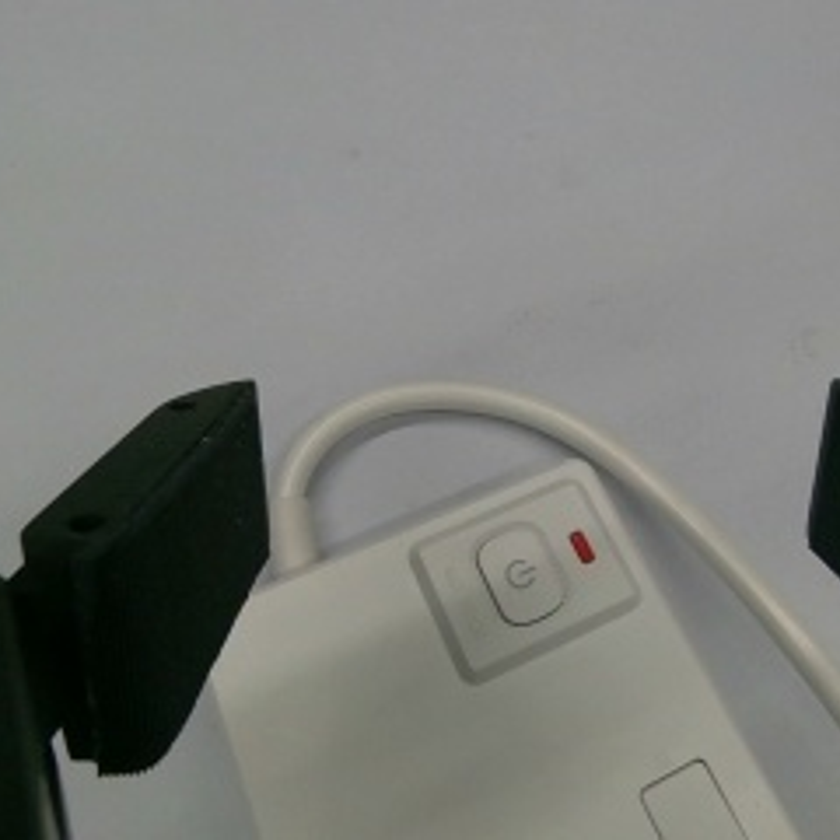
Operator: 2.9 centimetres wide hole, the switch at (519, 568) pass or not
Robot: Yes
